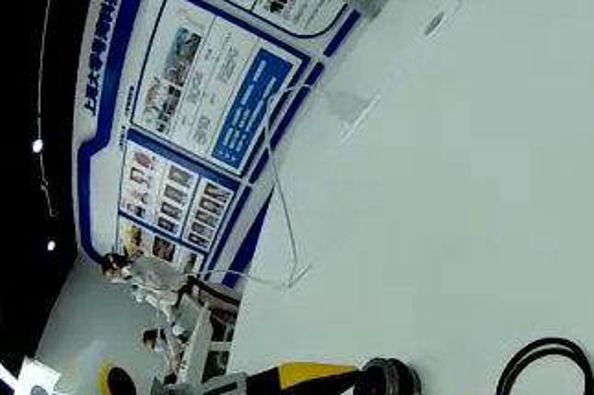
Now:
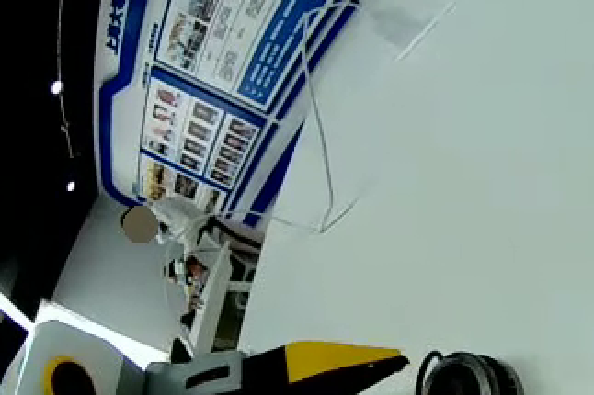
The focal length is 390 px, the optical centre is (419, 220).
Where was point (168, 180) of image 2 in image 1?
[146, 243]
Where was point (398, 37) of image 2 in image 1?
[347, 114]
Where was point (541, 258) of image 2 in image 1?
[431, 292]
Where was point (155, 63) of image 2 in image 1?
[131, 126]
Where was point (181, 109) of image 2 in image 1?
[157, 172]
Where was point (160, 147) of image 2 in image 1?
[138, 210]
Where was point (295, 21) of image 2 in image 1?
[264, 85]
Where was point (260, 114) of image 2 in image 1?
[233, 178]
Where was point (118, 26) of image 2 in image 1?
[96, 87]
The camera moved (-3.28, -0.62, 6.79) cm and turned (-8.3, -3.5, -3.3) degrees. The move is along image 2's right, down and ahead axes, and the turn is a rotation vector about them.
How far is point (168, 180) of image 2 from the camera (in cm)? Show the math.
Same point in image 1: (146, 243)
Lens distortion: too large to triangulate
Depth ≈ 321.6 cm
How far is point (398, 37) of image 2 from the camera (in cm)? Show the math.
Same point in image 1: (347, 114)
Lens distortion: too large to triangulate
Depth ≈ 44.3 cm
